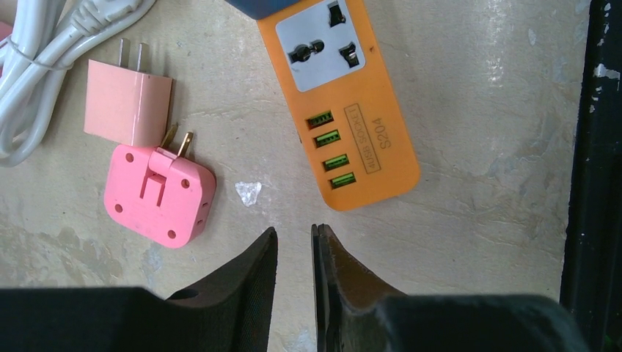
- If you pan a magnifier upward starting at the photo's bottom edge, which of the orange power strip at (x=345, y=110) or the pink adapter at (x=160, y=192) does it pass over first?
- The pink adapter.
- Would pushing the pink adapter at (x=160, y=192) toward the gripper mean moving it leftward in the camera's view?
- No.
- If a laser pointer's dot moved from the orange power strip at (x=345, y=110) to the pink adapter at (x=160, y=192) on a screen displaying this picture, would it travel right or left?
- Left.
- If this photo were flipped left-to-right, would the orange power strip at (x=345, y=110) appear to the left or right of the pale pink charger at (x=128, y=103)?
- Left.
